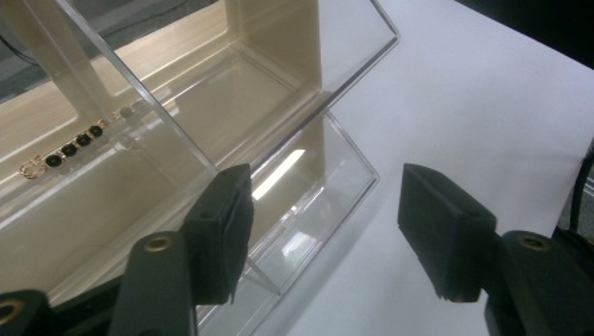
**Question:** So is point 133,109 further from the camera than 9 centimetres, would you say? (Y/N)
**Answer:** Y.

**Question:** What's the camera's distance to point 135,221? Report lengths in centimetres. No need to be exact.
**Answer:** 18 centimetres.

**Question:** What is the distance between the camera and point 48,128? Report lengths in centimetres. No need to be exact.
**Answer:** 35 centimetres.

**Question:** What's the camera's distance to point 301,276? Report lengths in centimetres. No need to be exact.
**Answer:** 30 centimetres.

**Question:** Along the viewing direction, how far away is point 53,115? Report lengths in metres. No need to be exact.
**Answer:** 0.36 metres.

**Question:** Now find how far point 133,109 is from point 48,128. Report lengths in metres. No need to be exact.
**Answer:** 0.22 metres.

